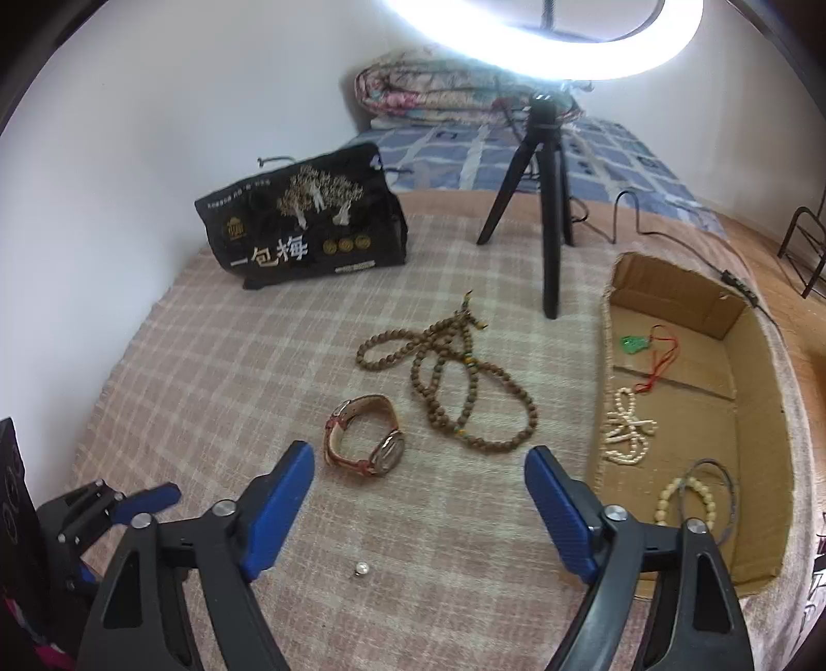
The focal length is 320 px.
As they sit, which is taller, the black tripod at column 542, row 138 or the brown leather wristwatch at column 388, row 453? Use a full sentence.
Of the black tripod at column 542, row 138 and the brown leather wristwatch at column 388, row 453, the black tripod is taller.
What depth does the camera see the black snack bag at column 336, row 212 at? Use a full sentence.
The black snack bag at column 336, row 212 is at a depth of 302 millimetres.
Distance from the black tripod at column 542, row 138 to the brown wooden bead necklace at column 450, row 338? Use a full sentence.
From the brown wooden bead necklace at column 450, row 338 to the black tripod at column 542, row 138 it is 195 millimetres.
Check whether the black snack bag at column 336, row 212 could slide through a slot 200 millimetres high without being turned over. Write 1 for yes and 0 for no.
1
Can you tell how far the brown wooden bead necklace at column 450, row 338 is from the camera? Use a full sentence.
In this image, the depth of the brown wooden bead necklace at column 450, row 338 is roughly 262 millimetres.
